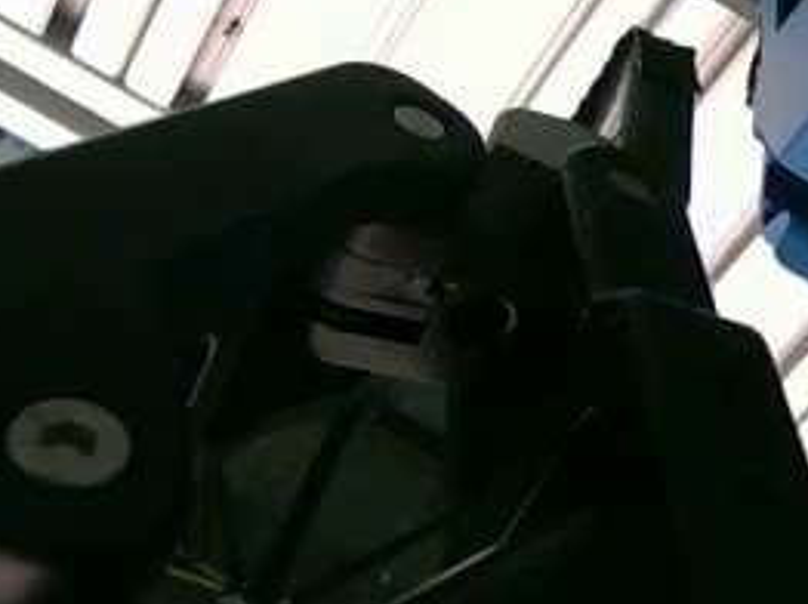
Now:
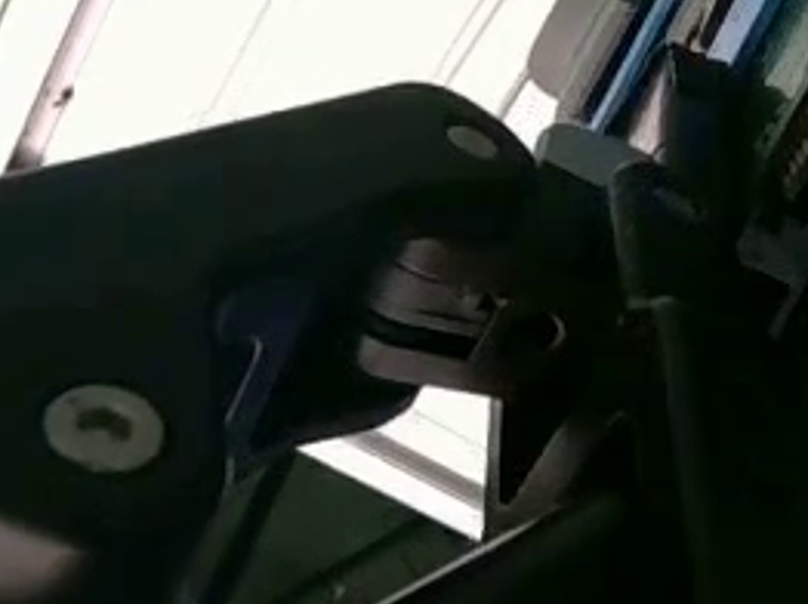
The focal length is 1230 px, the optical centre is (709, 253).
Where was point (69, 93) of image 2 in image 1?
[237, 24]
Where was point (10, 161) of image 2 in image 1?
[179, 89]
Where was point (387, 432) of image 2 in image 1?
hidden
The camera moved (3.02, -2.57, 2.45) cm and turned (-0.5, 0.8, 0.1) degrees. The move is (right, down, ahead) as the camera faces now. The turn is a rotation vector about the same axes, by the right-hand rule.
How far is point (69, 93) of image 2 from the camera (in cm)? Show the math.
Same point in image 1: (237, 24)
Lens distortion: small
Without the rotation = (237, 24) rotated by (0.5, -0.8, -0.1) degrees = (216, 12)
Shift in x = 216 - 69 = 147 px
Pixels from centre = 216 - 709 = -493 px
Depth = (focal length * move right - pixels from centre * move ahead) / shift = (1230 * 3.02 - (-493) * 2.45) / 147 = (3714.6 - (-1207.85)) / 147 = 4922.45 / 147 = 33.5 cm
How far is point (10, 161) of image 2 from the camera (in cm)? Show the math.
Same point in image 1: (179, 89)
Lens distortion: small
Without the rotation = (179, 89) rotated by (0.5, -0.8, -0.1) degrees = (158, 78)
Shift in x = 158 - 10 = 148 px
Pixels from centre = 158 - 709 = -551 px
Depth = (focal length * move right - pixels from centre * move ahead) / shift = (1230 * 3.02 - (-551) * 2.45) / 148 = (3714.6 - (-1349.95)) / 148 = 5064.55 / 148 = 34.2 cm
